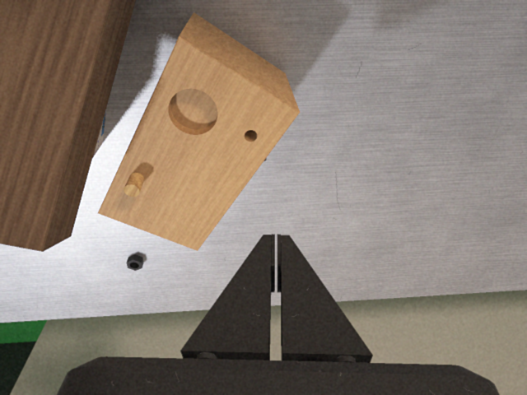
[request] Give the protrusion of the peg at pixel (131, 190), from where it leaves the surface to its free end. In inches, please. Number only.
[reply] 0.4
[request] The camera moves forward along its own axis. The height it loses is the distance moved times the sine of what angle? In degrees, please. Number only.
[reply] 53
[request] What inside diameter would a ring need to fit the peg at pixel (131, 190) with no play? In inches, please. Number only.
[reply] 0.3
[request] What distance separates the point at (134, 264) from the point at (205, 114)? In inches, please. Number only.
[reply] 7.6
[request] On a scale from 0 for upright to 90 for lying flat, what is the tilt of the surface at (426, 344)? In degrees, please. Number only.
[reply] 0
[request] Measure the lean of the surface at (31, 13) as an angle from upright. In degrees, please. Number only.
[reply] 54
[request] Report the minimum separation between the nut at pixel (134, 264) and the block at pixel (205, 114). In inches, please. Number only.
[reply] 3.6
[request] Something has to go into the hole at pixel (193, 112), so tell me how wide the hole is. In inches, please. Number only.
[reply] 0.9
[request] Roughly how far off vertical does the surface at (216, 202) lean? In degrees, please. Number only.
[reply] 90
